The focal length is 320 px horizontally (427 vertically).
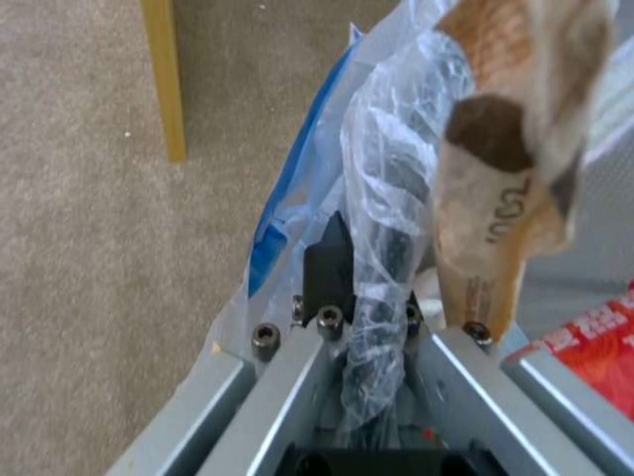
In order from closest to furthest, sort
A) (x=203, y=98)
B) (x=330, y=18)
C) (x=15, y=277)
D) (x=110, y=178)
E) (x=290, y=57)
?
(x=15, y=277)
(x=110, y=178)
(x=203, y=98)
(x=290, y=57)
(x=330, y=18)

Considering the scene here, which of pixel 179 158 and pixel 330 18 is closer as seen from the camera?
pixel 179 158

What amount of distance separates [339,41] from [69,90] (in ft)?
1.706

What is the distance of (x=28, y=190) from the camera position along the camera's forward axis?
45.2cm

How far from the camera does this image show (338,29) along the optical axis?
2.396ft

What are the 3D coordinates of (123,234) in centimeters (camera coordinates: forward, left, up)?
(45.6, 27.6, 0.8)

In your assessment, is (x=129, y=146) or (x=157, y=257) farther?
(x=129, y=146)

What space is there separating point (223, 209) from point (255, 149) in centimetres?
10.6

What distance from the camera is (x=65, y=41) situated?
0.567m

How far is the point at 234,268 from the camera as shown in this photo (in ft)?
1.546

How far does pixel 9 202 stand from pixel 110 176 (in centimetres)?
12.5

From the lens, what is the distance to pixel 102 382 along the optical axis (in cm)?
38.1

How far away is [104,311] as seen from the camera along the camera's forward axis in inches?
16.21

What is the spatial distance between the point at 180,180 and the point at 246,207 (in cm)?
10.8

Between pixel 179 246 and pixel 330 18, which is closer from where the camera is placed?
pixel 179 246

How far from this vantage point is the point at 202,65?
23.87 inches

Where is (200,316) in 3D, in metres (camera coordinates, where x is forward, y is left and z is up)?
(0.436, 0.158, -0.076)

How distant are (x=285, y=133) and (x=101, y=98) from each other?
12.31 inches

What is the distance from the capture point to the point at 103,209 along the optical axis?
0.464 meters

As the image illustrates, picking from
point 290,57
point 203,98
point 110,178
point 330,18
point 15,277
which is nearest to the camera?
point 15,277

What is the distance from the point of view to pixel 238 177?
20.86 inches

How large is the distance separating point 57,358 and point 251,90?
432 mm

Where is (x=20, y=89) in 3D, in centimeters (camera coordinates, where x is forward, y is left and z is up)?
(51.1, 47.7, 18.4)
